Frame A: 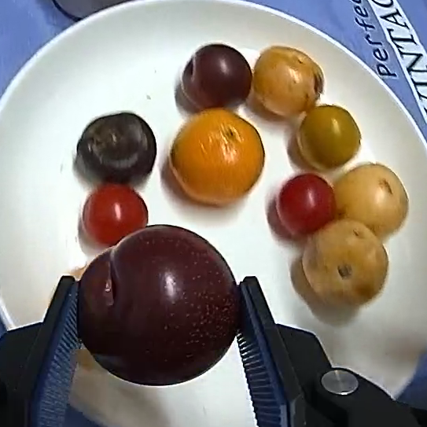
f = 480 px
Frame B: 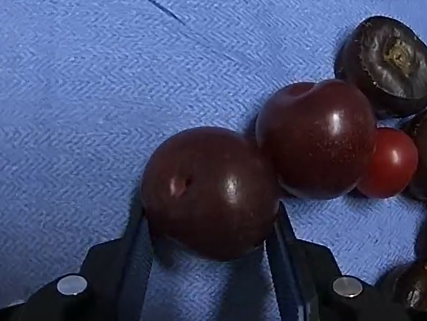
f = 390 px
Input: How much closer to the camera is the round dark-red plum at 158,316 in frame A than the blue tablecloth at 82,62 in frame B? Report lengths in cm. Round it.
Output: 3 cm
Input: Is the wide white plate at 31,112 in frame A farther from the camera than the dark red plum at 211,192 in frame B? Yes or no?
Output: yes
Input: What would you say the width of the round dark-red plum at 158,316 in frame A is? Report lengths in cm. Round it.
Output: 4 cm
